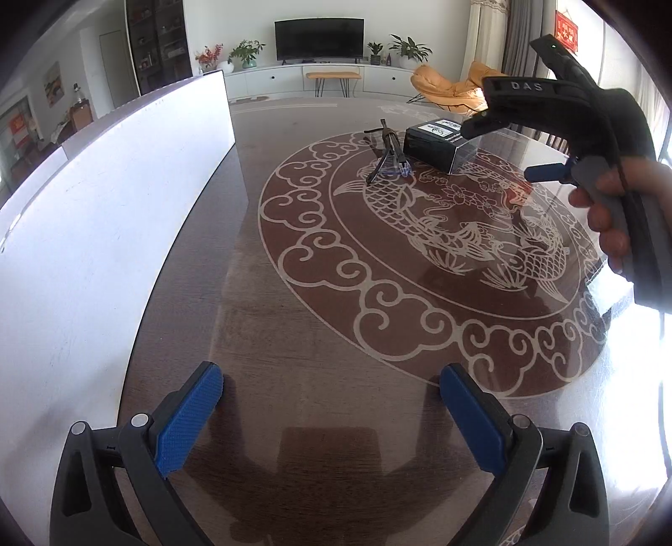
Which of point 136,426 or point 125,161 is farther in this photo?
point 125,161

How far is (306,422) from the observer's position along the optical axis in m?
0.101

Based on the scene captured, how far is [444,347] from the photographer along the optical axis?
12.0 cm

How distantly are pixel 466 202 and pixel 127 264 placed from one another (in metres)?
0.255

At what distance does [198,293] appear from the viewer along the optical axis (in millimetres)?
140

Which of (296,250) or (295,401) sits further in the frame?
(296,250)

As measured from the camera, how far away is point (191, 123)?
0.530 ft

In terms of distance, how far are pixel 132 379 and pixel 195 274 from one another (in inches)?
2.98

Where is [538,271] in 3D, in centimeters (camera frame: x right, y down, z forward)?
(16.0, -1.5, 15.0)

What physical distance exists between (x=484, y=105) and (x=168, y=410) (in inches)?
82.41

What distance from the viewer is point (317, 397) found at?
0.352 feet

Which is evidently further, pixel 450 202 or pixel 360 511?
pixel 450 202

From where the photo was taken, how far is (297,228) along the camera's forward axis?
6.67 inches

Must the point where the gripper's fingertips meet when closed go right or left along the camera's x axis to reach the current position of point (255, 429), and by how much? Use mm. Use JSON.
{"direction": "left", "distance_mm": 32}

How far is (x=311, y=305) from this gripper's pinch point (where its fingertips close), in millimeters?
28

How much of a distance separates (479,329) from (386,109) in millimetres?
402

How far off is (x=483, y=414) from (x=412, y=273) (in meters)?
0.095

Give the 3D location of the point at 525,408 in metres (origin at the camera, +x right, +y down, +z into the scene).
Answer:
(0.103, 0.062, 0.097)

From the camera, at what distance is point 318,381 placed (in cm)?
11.2

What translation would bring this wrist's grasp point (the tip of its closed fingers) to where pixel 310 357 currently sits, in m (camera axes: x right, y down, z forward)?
(-0.009, -0.004, -0.012)

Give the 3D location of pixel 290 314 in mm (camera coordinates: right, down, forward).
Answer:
(-20, 12, 131)

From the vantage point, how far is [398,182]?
0.206 meters

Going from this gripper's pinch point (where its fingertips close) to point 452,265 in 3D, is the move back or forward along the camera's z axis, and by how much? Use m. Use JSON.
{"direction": "forward", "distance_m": 0.021}

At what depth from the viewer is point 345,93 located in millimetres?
2029

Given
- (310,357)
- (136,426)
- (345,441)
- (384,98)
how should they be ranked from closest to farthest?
(136,426), (345,441), (310,357), (384,98)

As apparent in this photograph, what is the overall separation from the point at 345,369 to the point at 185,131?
0.210m

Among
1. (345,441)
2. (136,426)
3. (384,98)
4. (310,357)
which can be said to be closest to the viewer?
(136,426)
